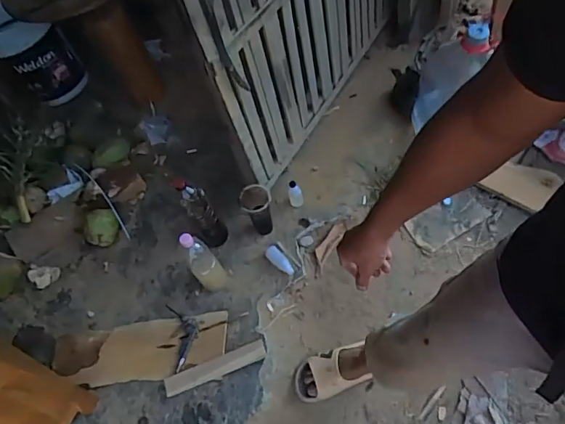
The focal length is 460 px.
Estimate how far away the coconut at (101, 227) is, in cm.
150.1
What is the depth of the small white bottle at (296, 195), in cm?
145.7
